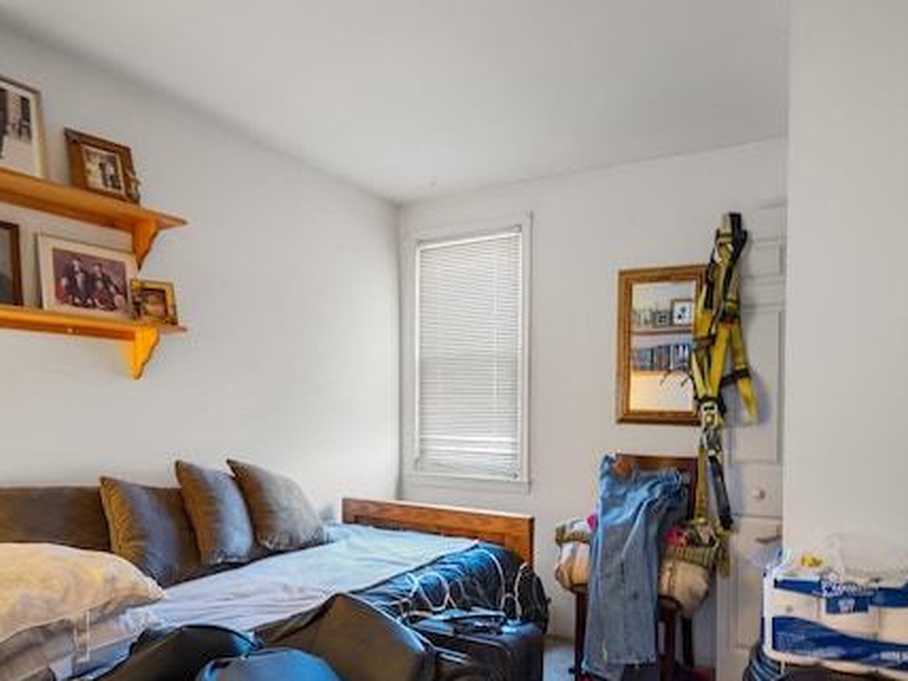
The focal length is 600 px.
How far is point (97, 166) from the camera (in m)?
2.314
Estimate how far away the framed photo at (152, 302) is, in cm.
249.0
